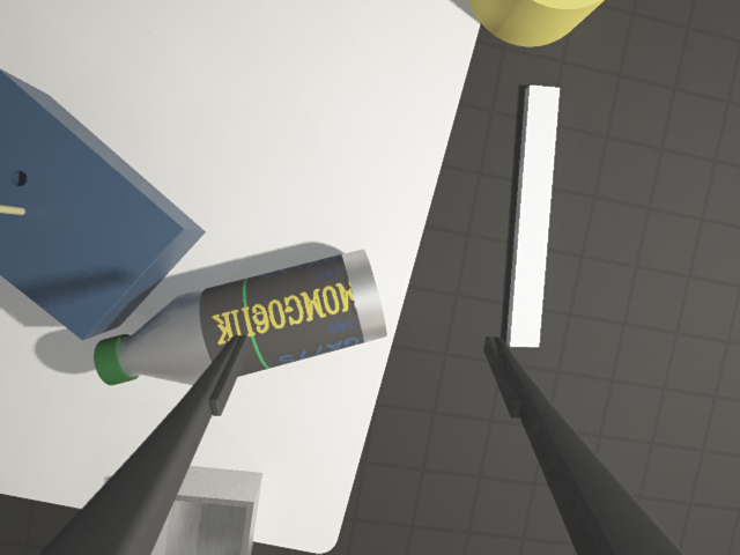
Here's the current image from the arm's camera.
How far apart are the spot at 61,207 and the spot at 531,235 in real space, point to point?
Around 12.0 inches.
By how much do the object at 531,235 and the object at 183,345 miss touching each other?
Around 3.9 inches.
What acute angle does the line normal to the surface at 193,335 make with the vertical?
Around 12°.
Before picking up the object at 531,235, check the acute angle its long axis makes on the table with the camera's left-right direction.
Around 87°.
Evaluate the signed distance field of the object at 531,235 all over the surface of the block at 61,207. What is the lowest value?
Around 8.9 inches.
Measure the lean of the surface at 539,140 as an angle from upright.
Around 90°.
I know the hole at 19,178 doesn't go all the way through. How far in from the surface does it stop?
Around 0.4 inches.
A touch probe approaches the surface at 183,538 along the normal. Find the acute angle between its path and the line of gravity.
Around 0°.
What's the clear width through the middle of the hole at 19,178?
Around 0.3 inches.
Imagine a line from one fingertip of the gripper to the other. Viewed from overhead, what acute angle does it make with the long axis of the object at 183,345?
Around 15°.
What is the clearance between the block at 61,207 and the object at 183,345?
Around 0.2 inches.
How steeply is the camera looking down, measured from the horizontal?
Around 83°.
